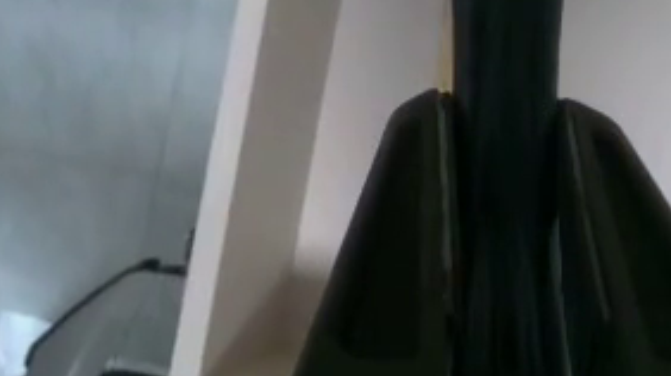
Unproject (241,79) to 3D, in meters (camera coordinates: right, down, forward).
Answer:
(-0.055, -0.066, 0.484)

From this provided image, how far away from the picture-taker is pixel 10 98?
110.2cm

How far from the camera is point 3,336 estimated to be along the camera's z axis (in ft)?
3.709

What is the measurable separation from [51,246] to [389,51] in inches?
27.48

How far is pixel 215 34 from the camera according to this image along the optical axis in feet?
3.324

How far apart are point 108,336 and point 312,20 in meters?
0.397

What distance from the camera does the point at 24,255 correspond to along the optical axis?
1.111m

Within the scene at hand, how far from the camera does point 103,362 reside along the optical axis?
78.0cm

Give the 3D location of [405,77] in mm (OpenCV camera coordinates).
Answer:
(52, -80, 558)

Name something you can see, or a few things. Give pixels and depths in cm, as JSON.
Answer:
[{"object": "drawer", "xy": [239, 124], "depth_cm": 48.0}]

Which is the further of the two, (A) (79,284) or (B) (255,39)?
(A) (79,284)

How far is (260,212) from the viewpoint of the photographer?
0.517 m

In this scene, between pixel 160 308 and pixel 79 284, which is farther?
pixel 79 284

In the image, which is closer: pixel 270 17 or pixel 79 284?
pixel 270 17

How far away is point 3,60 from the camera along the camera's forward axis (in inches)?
43.36

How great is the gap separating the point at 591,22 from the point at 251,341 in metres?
0.316

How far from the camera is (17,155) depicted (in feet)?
3.621

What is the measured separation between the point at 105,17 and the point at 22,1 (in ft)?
0.405
